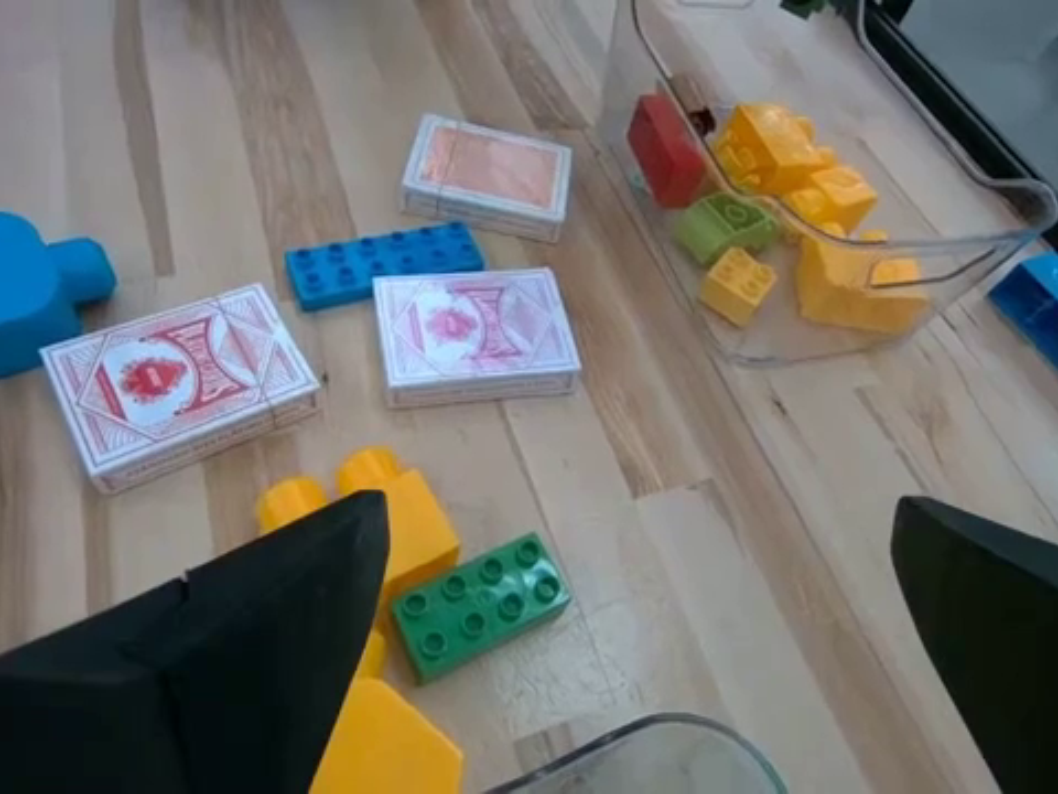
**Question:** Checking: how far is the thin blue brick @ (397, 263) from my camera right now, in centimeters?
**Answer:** 36.9 cm

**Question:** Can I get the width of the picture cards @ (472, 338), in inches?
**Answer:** 3.6 in

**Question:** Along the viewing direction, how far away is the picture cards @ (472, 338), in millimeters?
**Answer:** 344 mm

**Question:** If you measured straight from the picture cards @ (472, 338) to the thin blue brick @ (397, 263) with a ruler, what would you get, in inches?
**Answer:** 2.5 in

